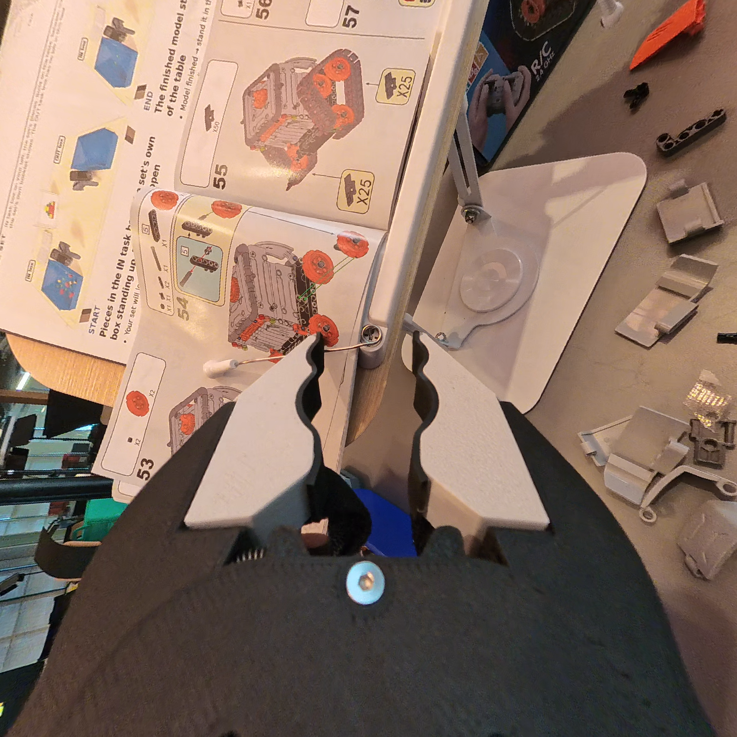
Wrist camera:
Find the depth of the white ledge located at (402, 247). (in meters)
0.147
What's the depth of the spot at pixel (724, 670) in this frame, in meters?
0.162
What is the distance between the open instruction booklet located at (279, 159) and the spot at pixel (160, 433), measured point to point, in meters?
0.164
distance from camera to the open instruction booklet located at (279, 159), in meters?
0.162
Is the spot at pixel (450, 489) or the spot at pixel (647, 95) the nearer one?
spot at pixel (450, 489)
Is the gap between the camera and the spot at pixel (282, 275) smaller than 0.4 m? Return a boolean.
True
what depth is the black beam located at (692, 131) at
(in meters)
0.205
